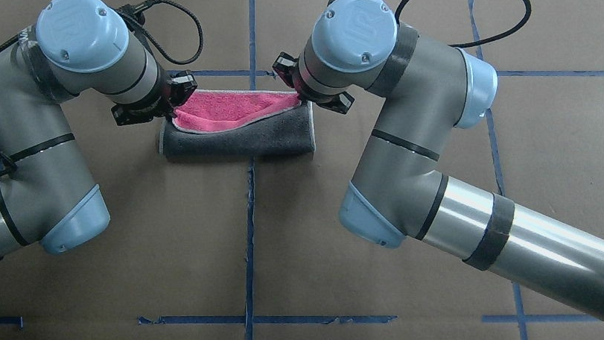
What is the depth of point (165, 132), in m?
0.84
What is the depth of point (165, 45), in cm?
91.9
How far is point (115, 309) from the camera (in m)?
0.76
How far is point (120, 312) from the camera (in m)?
0.76
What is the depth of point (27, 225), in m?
0.52
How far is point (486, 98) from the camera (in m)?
0.53
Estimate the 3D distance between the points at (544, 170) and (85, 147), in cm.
74.4
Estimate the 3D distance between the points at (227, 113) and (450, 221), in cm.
43.8
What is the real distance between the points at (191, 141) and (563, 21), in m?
0.70
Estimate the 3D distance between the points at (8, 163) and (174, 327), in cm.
35.8
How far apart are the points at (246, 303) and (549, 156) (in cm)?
54.3
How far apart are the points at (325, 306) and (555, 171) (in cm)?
43.2
